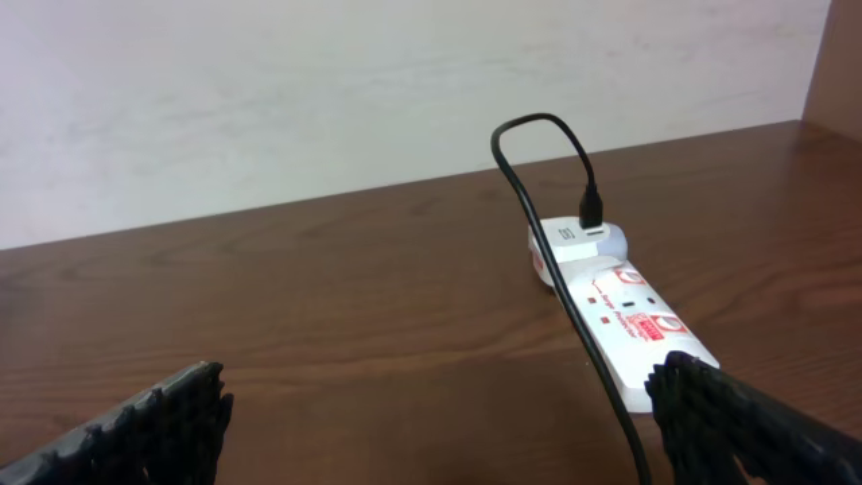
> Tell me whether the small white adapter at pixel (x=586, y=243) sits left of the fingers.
no
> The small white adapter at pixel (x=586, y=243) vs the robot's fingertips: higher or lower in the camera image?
higher
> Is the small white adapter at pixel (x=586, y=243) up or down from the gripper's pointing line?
down
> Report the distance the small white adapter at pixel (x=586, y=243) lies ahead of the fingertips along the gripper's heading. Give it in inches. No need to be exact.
9
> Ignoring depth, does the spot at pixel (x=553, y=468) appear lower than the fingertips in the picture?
yes
